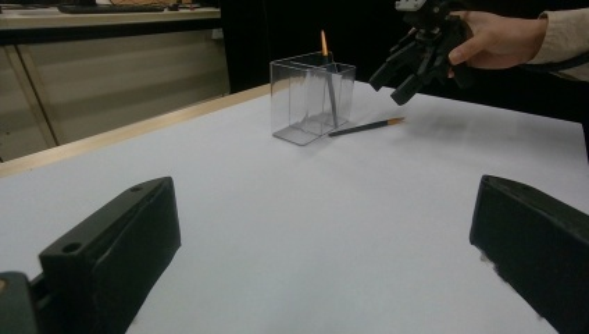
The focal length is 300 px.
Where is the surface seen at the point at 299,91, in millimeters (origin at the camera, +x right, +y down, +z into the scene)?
(5, -94, 370)

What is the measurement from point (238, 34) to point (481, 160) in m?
1.29

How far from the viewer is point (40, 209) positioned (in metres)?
0.27

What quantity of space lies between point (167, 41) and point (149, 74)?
19.6 cm

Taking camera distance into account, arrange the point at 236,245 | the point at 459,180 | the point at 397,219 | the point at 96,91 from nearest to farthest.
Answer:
the point at 236,245 < the point at 397,219 < the point at 459,180 < the point at 96,91

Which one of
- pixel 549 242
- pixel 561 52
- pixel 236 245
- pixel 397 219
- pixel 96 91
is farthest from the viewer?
pixel 96 91

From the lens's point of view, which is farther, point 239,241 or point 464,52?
point 464,52

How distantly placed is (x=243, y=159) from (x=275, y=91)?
0.325 feet

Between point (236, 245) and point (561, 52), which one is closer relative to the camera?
point (236, 245)

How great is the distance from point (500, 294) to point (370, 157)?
0.20m

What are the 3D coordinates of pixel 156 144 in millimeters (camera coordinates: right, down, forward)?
(-183, -31, 397)

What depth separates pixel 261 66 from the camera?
1555 mm

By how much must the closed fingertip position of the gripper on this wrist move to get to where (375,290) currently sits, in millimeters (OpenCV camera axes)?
(47, 79, 98)

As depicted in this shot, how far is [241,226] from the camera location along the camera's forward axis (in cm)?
26.4

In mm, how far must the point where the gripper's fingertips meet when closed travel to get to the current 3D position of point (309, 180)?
219

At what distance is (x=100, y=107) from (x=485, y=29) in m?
1.50

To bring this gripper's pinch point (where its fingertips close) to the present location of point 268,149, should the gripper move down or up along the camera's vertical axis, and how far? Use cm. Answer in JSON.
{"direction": "up", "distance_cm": 3.1}

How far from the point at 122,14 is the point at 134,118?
53.5 cm

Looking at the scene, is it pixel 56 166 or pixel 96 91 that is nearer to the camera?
pixel 56 166

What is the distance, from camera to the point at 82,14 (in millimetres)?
1083

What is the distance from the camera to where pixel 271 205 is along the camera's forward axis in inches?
11.48

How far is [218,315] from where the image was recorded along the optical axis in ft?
0.63

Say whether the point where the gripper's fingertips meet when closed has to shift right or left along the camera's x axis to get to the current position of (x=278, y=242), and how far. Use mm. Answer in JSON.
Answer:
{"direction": "left", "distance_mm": 23}

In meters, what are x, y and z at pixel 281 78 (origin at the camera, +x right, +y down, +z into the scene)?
(-0.017, -0.111, 0.377)

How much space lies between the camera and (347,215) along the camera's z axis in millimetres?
282

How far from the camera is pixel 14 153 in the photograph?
1159 millimetres

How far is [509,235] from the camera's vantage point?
84 mm
